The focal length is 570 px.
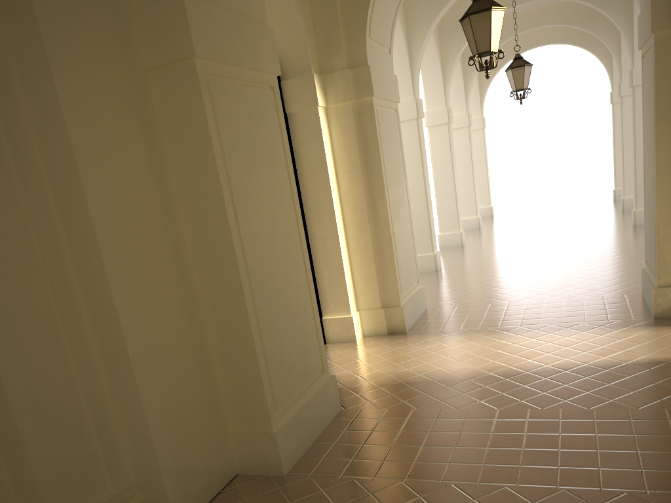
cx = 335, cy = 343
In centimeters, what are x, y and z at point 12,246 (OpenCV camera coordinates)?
(-211, -63, 376)

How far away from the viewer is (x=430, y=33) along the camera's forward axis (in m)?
12.7

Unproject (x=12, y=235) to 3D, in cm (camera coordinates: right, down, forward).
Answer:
(-212, -71, 376)

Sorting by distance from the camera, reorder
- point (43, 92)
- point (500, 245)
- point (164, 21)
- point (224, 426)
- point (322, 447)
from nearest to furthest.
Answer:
point (43, 92)
point (164, 21)
point (224, 426)
point (322, 447)
point (500, 245)

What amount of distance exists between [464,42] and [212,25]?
526 inches

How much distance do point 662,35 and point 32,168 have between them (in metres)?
7.16

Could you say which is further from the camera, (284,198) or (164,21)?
(284,198)

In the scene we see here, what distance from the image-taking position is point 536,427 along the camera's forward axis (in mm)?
5379

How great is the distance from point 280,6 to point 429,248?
7342 millimetres

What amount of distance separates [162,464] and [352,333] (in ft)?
16.6

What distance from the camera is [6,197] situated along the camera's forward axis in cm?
374

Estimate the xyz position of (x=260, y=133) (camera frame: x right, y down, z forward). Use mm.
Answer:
(-687, -1921, 5255)

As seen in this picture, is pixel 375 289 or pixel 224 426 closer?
pixel 224 426

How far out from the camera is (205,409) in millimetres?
5034

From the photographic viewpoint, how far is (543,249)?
47.5ft

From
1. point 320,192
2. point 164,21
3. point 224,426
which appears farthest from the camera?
point 320,192

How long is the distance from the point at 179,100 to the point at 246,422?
2788 millimetres

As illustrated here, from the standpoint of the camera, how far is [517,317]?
902cm

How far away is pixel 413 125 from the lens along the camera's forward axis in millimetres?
13216

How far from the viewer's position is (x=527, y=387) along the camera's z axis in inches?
249

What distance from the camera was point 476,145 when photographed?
23.6 metres

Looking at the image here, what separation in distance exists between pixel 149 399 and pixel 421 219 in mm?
10623

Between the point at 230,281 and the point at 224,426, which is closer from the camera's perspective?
the point at 230,281
